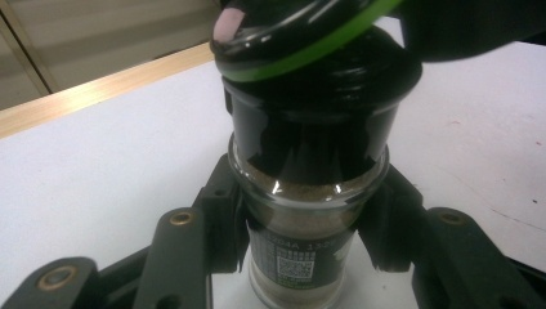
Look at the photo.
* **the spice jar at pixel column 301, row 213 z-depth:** 2.3 inches
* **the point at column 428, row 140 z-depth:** 7.8 inches
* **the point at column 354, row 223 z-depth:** 2.8 inches
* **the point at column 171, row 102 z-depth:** 9.5 inches
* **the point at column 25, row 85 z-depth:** 41.8 inches
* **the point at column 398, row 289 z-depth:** 4.8 inches
